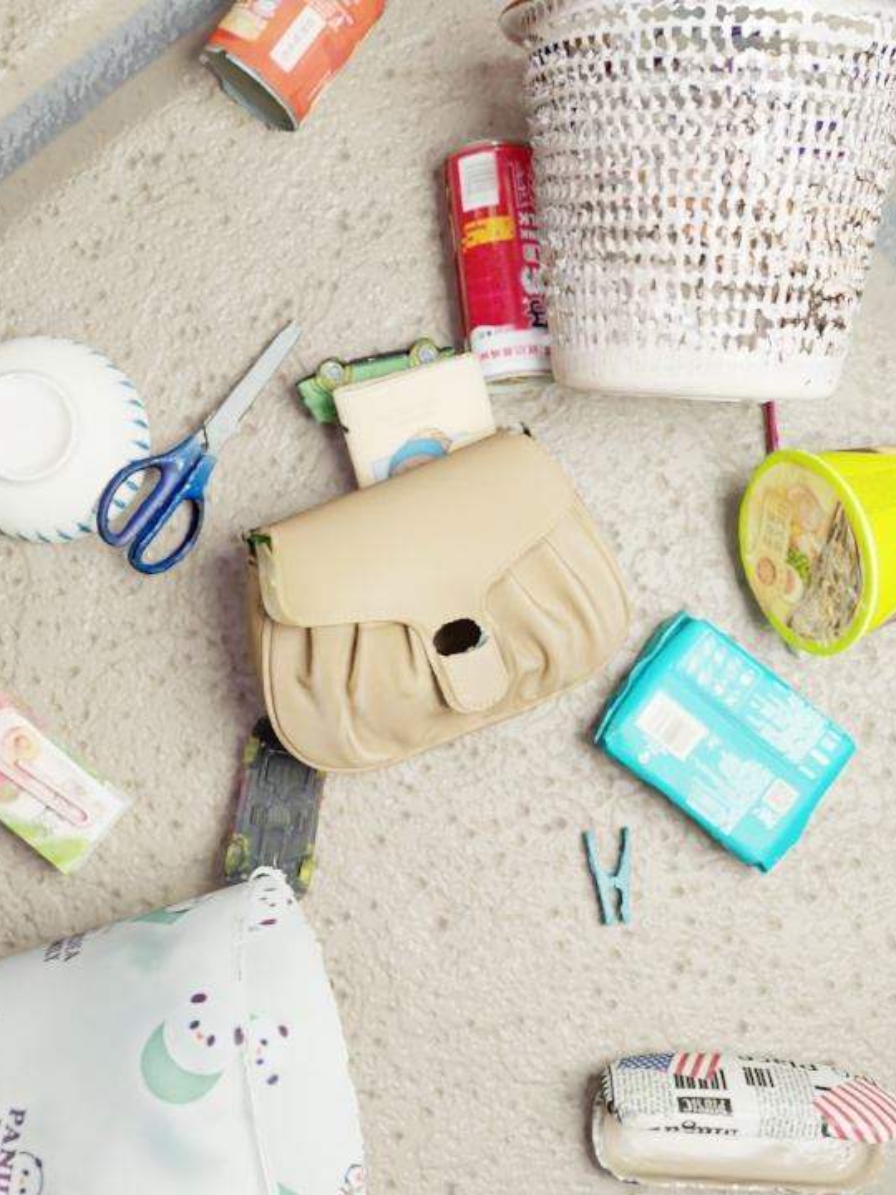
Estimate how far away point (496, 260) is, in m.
0.828
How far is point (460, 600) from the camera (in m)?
0.756
